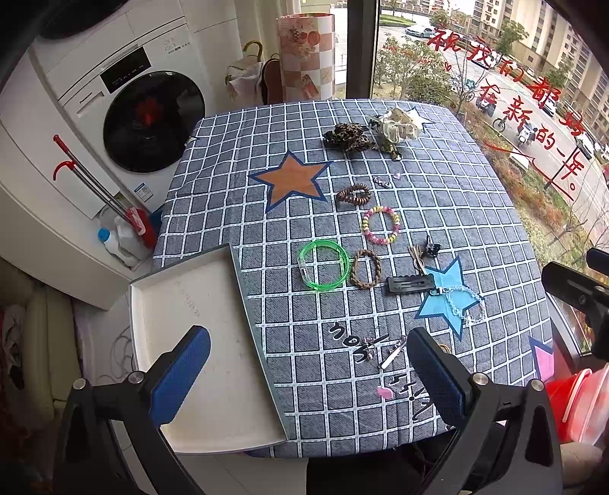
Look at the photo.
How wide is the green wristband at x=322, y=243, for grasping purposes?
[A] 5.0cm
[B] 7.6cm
[B] 7.6cm
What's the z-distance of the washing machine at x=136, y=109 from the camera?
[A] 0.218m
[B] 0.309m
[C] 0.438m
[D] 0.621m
[D] 0.621m
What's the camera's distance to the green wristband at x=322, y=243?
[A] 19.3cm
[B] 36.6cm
[B] 36.6cm
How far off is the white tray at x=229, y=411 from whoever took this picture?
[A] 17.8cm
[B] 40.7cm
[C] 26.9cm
[C] 26.9cm
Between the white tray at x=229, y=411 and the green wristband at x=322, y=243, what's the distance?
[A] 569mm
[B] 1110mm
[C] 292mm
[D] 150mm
[C] 292mm
